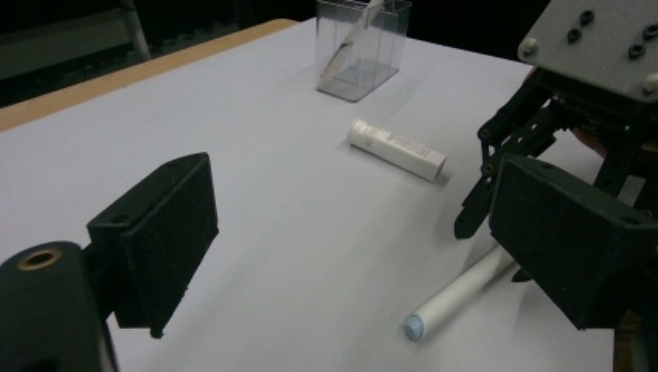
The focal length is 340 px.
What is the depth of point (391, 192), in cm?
28.0
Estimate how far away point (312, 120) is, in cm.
36.4
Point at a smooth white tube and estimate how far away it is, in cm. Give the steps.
Position in the image: (396, 149)
Edges: (351, 128), (439, 169)
Span in the image = √((439 - 351)² + (169 - 128)²) = 97 px
True span ≈ 8.9 cm
Distance = focal length × true span / span in the image = 340 × 8.9 / 97 = 31.2 cm
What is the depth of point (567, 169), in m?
0.310
